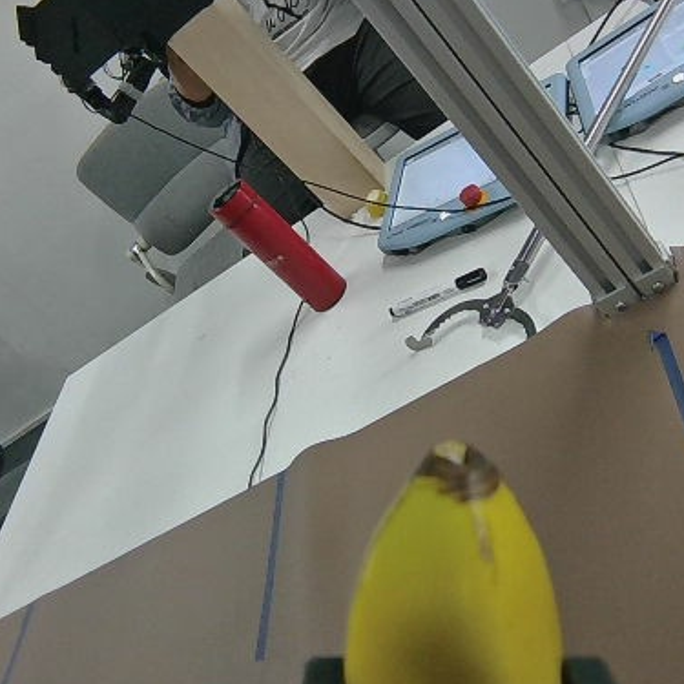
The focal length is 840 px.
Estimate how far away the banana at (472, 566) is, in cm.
14.2
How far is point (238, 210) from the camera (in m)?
1.124
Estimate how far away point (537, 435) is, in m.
0.659
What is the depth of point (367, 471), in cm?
76.1
